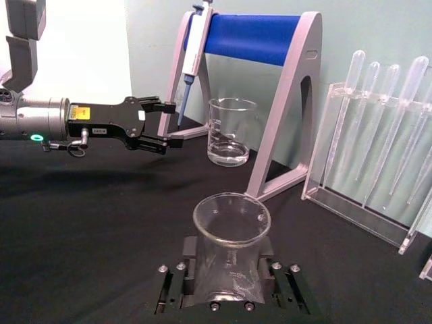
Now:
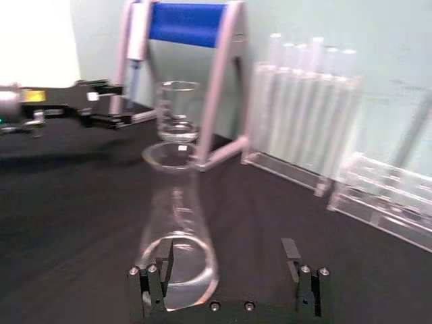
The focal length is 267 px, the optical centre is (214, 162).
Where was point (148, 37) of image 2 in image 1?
[206, 51]
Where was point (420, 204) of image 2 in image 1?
out of view
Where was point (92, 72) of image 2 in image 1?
[143, 85]
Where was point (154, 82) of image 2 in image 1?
[207, 98]
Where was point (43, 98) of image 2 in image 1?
[90, 116]
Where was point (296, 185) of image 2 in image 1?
[370, 235]
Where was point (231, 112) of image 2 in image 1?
[290, 136]
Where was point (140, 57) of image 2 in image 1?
[195, 72]
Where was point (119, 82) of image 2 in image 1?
[171, 98]
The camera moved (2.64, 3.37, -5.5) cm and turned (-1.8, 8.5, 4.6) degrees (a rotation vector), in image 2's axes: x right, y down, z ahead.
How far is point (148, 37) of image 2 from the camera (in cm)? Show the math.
Same point in image 1: (206, 51)
Lens distortion: small
Corrected for the turn = (206, 51) rotated by (1.8, -8.5, -4.6) degrees = (156, 42)
Disparity in x = 156 − 148 = 8 px, too small to triangulate
Depth by eye ≈ 52.4 cm
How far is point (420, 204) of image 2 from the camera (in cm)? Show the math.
Same point in image 1: out of view, so can't triangulate
Depth by eye ≈ 37.7 cm
